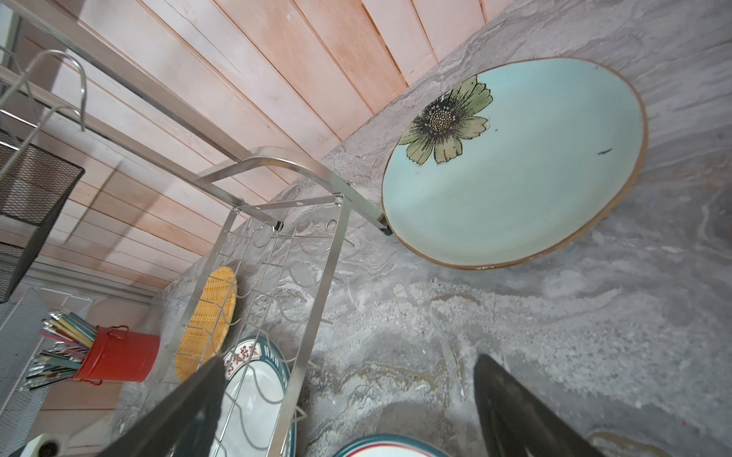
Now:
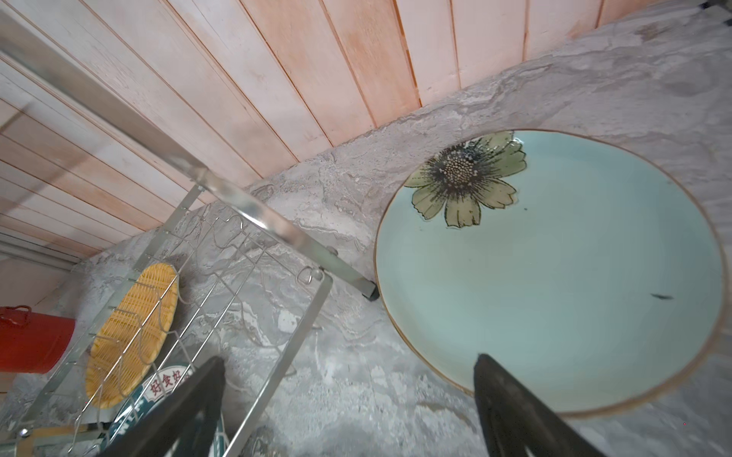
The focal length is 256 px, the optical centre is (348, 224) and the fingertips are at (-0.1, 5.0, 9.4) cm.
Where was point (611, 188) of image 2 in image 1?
[558, 89]
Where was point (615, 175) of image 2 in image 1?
[558, 79]
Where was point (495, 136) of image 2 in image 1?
[463, 84]
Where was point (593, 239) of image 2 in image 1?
[550, 132]
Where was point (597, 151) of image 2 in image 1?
[543, 66]
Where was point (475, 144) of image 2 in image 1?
[449, 96]
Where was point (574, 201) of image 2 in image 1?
[532, 110]
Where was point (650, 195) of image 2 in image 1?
[585, 83]
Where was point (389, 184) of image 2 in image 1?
[390, 151]
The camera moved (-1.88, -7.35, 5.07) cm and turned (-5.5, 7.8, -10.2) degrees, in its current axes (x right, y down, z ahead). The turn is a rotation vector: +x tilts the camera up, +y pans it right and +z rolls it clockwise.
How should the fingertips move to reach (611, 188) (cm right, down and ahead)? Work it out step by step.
In image 1: (558, 89)
Lens distortion: small, but non-square pixels can throw off triangulation
Depth ≈ 17.8 cm
Right of the camera ≈ 18.4 cm
Down from the camera ≈ -2.4 cm
From the fingertips = (right, down, depth) − fingertips = (18.4, -2.4, 17.8) − (-0.1, 5.0, 9.4) = (18.5, -7.4, 8.4) cm
Is that point where the fingertips would close? no
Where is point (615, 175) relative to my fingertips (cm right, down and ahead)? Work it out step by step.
In image 1: (558, 79)
Lens distortion: small
With the camera's turn undone = (558, 79) rotated by (5.5, -7.8, 10.2) degrees = (536, 97)
Shift in x = 536 − 615 = -79 px
Pixels from centre = 536 − 348 = 188 px
Depth = (focal length × move right − pixels from centre × move ahead) / shift = (256 × (-1.88) − 188 × 5.07) / (-79) = (-481.28 − 953.16) / (-79) = -1434.44 / (-79) = 18.2 cm
Right of the camera ≈ 19.1 cm
Down from the camera ≈ -3.3 cm
From the fingertips = (right, down, depth) − fingertips = (19.1, -3.3, 18.2) − (-0.1, 5.0, 9.4) = (19.2, -8.3, 8.8) cm
Is that point where the fingertips would close? no
